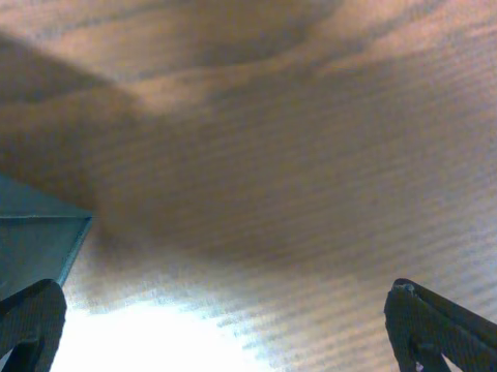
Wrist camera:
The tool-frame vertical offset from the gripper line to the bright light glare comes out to 0.043 m down.
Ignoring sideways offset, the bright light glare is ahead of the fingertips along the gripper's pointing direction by 0.027 m.
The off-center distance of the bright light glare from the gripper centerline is 0.030 m to the left.
